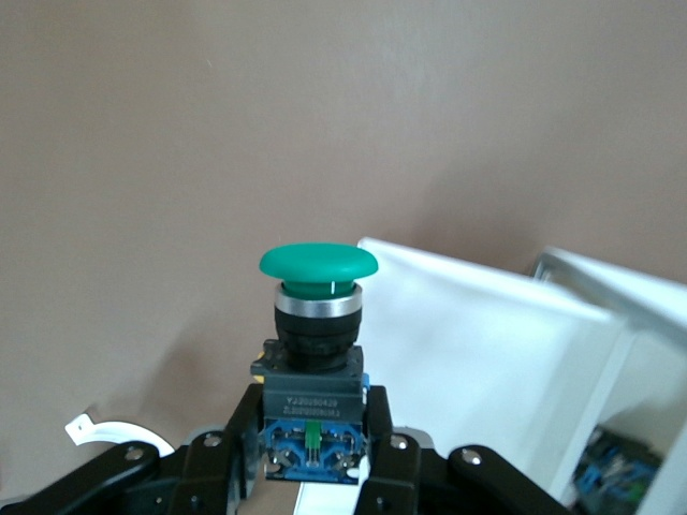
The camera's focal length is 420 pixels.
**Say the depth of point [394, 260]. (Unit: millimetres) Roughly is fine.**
roughly 312 millimetres

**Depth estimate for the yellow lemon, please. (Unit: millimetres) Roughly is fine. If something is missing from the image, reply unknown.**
unknown

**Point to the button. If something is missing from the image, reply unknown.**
[316, 322]

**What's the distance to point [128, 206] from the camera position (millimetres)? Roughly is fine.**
roughly 412 millimetres

